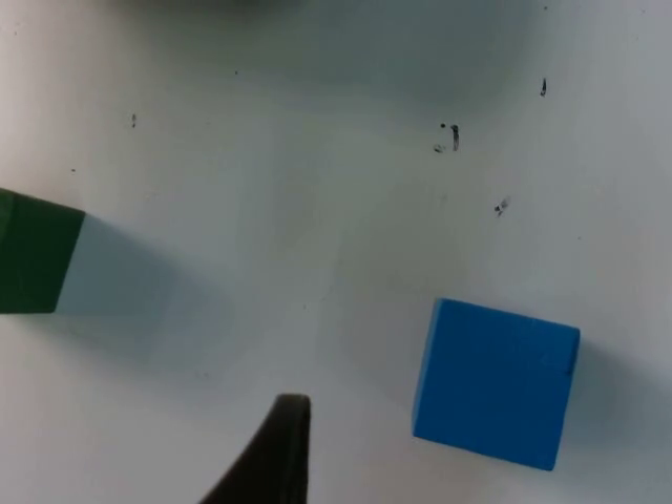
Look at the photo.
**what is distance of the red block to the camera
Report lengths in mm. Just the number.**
no red block in this image

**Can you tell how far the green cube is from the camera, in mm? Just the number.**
269

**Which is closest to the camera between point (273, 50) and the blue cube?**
blue cube

